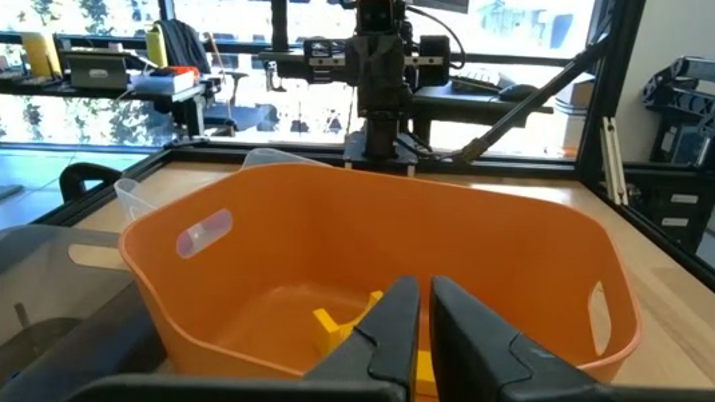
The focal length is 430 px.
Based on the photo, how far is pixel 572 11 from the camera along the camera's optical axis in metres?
3.284

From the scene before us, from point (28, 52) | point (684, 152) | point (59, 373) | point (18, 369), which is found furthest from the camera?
point (684, 152)

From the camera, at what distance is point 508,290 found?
351 mm

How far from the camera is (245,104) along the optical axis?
11.191 feet

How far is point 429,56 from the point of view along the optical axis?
58.6cm

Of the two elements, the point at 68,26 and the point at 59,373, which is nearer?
the point at 59,373

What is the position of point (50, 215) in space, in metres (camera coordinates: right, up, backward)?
(-0.360, -0.018, -0.520)

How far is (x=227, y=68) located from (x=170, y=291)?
3.407m

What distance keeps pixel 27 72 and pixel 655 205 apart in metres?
2.551

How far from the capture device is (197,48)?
9.901 feet

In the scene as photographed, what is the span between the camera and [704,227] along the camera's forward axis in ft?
2.530

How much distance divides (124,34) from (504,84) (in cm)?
311.5

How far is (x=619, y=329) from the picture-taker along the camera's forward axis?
0.728 ft

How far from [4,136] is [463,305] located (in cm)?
441.9

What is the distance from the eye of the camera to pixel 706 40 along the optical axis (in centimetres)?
292.2

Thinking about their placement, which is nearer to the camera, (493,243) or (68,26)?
(493,243)

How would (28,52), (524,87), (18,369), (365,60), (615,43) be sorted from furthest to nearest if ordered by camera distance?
1. (28,52)
2. (524,87)
3. (615,43)
4. (365,60)
5. (18,369)

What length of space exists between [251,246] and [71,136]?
3.801 meters

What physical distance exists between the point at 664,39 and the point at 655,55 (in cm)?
11.3

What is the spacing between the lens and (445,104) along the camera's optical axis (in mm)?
1132

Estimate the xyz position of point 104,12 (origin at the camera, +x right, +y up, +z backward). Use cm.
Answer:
(-183.3, 136.7, -326.9)

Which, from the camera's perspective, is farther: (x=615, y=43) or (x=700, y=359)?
(x=615, y=43)

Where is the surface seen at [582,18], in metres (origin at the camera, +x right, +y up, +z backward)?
(1.741, 1.418, -3.297)
